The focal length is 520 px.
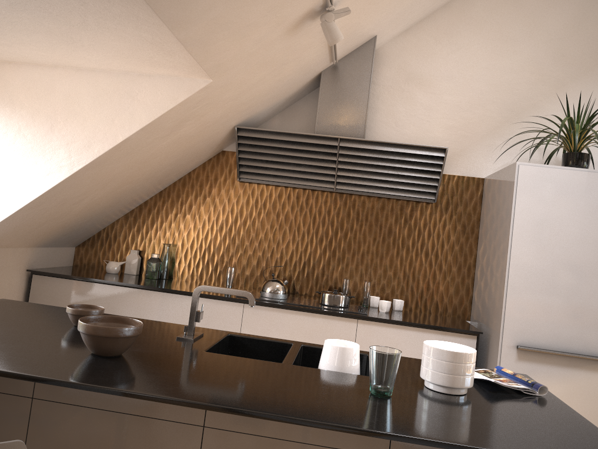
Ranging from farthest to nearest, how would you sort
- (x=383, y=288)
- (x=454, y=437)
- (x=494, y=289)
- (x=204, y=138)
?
(x=383, y=288)
(x=204, y=138)
(x=494, y=289)
(x=454, y=437)

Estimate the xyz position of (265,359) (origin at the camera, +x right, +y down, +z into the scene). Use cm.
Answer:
(-15, 59, 232)

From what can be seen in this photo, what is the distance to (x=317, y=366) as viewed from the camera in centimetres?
229

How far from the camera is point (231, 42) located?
2.61 meters

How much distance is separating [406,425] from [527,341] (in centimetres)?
203

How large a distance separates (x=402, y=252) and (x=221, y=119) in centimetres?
168

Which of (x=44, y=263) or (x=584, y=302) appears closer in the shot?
(x=584, y=302)

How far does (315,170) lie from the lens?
392 centimetres

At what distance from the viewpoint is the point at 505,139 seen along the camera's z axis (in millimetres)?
3948

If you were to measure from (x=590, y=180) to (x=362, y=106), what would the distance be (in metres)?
1.55

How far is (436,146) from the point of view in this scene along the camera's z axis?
3.64 meters

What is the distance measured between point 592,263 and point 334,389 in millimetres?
2198

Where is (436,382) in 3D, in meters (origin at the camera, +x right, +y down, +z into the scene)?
(0.46, 0.53, 1.78)

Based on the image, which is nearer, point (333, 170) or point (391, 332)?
point (391, 332)

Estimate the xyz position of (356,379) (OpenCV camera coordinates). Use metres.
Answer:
(0.20, 0.53, 1.82)

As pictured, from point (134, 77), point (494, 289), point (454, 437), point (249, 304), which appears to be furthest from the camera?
point (494, 289)

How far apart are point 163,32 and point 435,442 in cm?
190

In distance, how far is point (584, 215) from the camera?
3125 millimetres

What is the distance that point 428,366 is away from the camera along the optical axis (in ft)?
5.93

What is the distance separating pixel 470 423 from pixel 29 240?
311 cm

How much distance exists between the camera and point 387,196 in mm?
3968

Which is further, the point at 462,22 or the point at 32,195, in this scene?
the point at 462,22

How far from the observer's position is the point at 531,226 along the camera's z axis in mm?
3153
